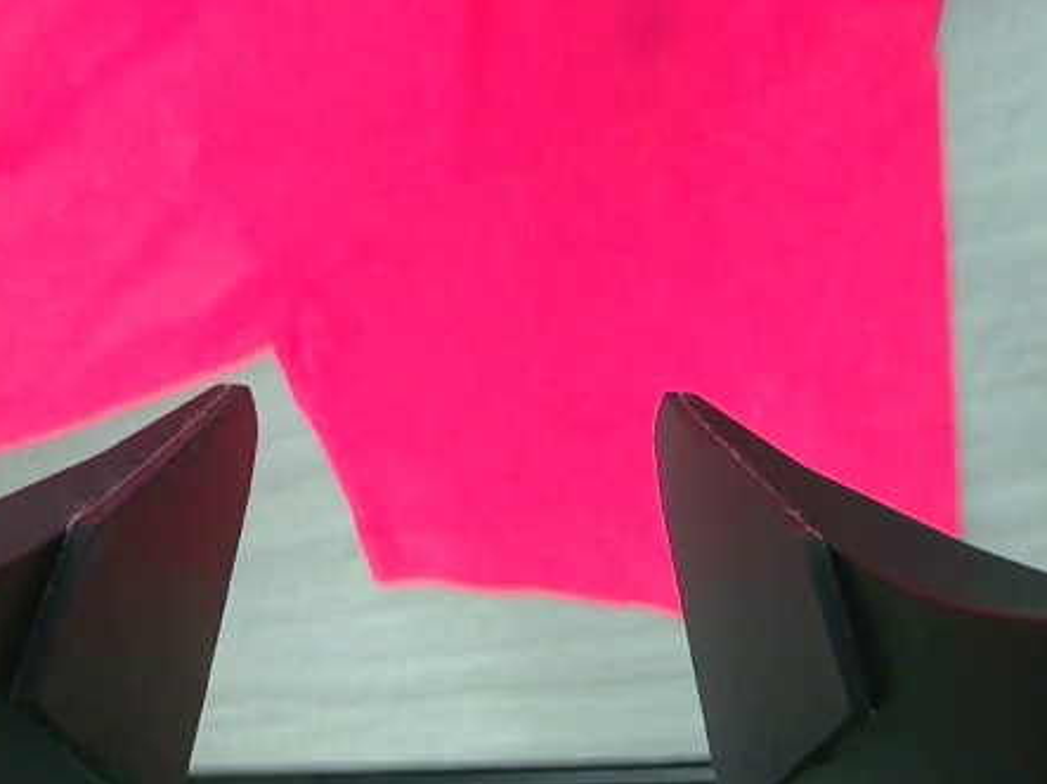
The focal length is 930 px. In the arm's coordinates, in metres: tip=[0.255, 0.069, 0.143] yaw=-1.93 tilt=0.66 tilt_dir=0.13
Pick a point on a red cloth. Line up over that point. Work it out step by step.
Red cloth: at (480, 74)
Where the gripper would land: (610, 239)
Offset right in the image ≈ -0.038 m
Offset up in the image ≈ 0.044 m
Image right, in the arm's axes = (cos(yaw), sin(yaw)) = (cos(-1.93), sin(-1.93)) = (-0.352, -0.936)
Image up, in the arm's axes = (-sin(yaw), cos(yaw)) = (0.936, -0.352)
Move = offset right · image right + offset up · image up = -0.038 · (-0.352, -0.936) + 0.044 · (0.936, -0.352) = (0.055, 0.020) m
Goal = tip + move = (0.255, 0.069) + (0.055, 0.020) = (0.310, 0.089) m
Length of the move = √(0.055² + 0.020²) = 0.059 m
Lined up before moving (within 0.02 m)? 0.059 ≥ 0.02, so no
